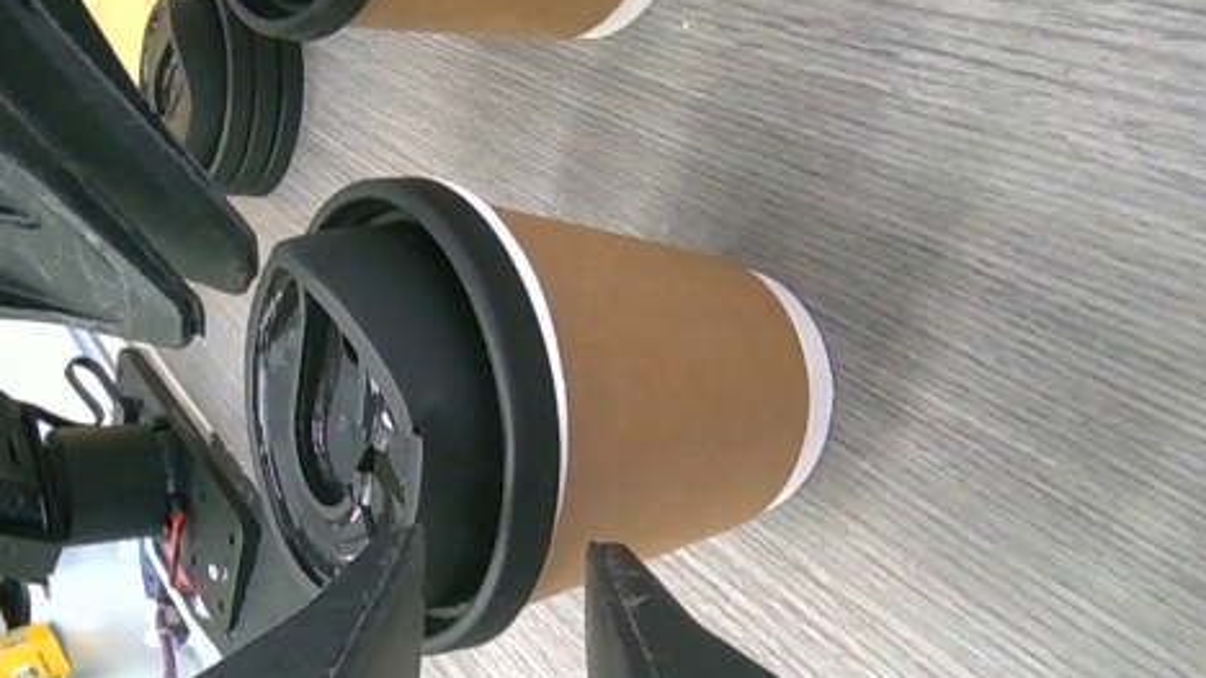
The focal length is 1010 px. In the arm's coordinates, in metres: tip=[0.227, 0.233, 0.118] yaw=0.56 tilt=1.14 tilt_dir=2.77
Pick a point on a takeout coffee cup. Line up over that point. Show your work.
Takeout coffee cup: pixel (552, 387)
Going straight down, the gripper lands at: (901, 509)
Offset right in the picture ≈ -0.003 m
Offset up in the picture ≈ 0.025 m
Picture right, in the arm's axes = (cos(yaw), sin(yaw)) = (cos(0.56), sin(0.56)) = (0.847, 0.531)
Picture up, in the arm's axes = (-sin(yaw), cos(yaw)) = (-0.531, 0.847)
Move = offset right × picture right + offset up × picture up = -0.003 × (0.847, 0.531) + 0.025 × (-0.531, 0.847) = (-0.016, 0.020) m
New position = tip + move = (0.227, 0.233) + (-0.016, 0.020) = (0.211, 0.253) m
Length of the move = √((-0.016)² + 0.020²) = 0.026 m
Lined up before moving (within 0.02 m)? 0.026 ≥ 0.02, so no
